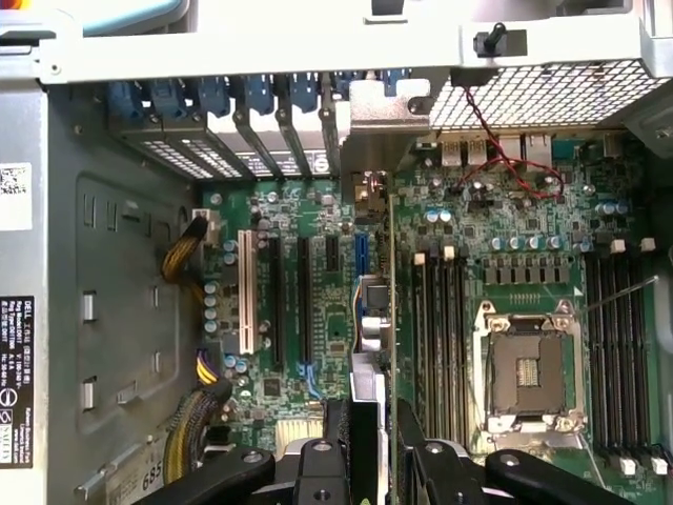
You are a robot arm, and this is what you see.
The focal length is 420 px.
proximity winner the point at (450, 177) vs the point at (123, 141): The point at (123, 141)
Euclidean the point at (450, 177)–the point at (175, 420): 23.7 cm
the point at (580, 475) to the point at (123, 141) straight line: 36.0 cm
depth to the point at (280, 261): 29.6 cm
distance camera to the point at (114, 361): 20.1 cm
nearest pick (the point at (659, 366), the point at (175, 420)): The point at (175, 420)
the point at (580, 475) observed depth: 28.7 cm
